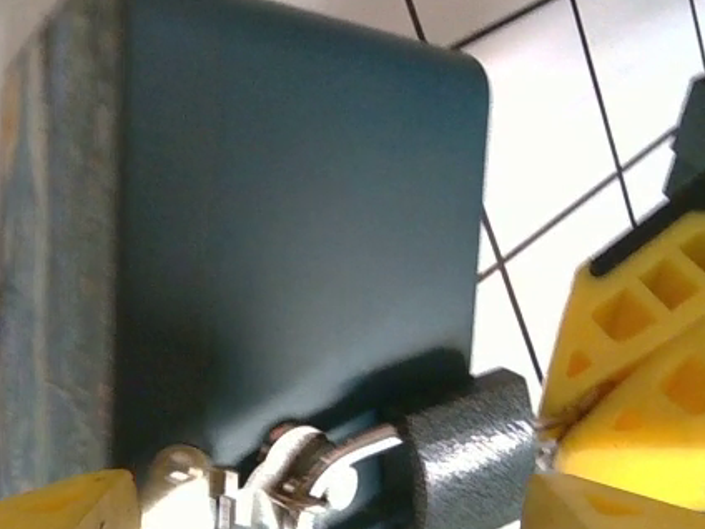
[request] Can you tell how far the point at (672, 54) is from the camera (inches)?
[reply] 15.0 in
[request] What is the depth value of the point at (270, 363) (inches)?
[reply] 4.3 in
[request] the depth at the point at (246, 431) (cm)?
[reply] 10.8 cm
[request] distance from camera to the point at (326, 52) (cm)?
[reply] 11.1 cm
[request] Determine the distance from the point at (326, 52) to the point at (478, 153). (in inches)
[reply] 1.6 in
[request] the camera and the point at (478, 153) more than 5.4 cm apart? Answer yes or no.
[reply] Yes
